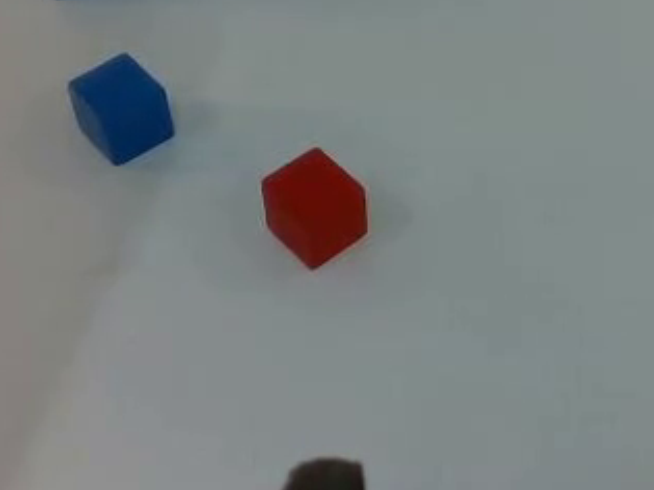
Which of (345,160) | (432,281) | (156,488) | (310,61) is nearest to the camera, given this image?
(156,488)

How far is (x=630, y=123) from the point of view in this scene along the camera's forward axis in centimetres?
52.3

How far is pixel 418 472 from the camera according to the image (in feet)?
1.414

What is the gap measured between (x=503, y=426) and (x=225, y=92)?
0.204m

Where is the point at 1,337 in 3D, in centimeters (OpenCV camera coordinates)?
(-12.0, 3.4, 48.4)

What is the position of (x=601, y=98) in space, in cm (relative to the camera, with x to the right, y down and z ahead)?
(11.7, -6.3, 53.4)

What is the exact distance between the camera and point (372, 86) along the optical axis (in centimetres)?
55.0

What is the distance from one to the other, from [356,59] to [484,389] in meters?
0.181

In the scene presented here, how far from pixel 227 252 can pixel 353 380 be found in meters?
0.080

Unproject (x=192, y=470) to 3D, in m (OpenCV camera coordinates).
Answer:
(-0.046, 0.077, 0.441)

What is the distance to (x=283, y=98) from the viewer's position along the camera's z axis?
0.550 metres

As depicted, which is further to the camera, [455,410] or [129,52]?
[129,52]

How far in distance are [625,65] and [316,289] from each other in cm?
17.6

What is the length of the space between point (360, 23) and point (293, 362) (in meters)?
0.185

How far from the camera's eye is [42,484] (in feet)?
1.455

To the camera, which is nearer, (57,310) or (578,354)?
(578,354)

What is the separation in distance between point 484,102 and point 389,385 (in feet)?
0.482

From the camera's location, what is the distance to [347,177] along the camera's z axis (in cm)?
48.2

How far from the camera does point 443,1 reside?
581 mm

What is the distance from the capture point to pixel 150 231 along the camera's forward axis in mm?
510

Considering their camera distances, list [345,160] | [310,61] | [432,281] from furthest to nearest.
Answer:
1. [310,61]
2. [345,160]
3. [432,281]

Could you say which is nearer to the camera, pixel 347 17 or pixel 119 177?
pixel 119 177

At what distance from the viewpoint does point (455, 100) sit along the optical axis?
0.540 meters
